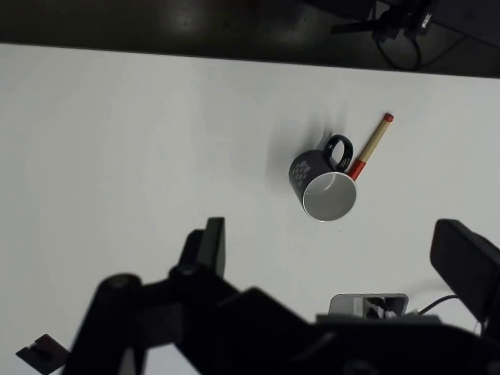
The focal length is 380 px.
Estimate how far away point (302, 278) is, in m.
0.727
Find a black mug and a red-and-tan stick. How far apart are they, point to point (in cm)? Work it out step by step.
Black mug: pixel (324, 188), depth ≈ 63.4 cm
Red-and-tan stick: pixel (361, 160), depth ≈ 64.5 cm
Difference in the image plane ≈ 8.0 cm
Depth difference = 64.5 - 63.4 = 1.1 cm
Distance = √(difference in the image plane² + depth difference²) = √(8.0² + 1.1²) = 8.1 cm
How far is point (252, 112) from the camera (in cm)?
60.5
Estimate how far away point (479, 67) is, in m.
1.476
